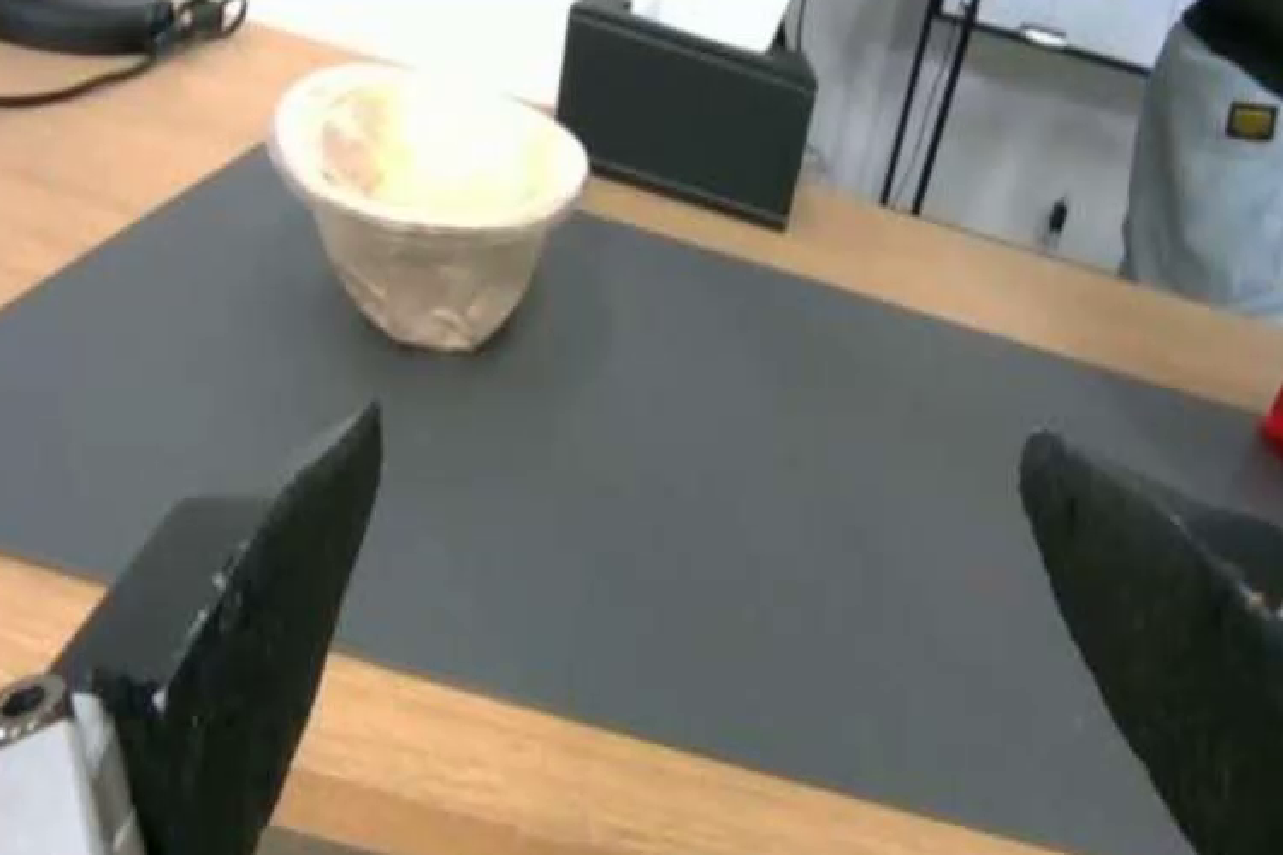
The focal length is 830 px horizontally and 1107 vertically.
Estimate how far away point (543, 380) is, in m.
0.413
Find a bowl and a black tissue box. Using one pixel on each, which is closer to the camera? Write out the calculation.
Bowl: pixel (433, 180), depth ≈ 46.9 cm
Black tissue box: pixel (685, 117), depth ≈ 64.5 cm
Comparison: 46.9 < 64.5
Closer: bowl
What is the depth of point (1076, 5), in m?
2.475
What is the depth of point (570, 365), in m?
0.430
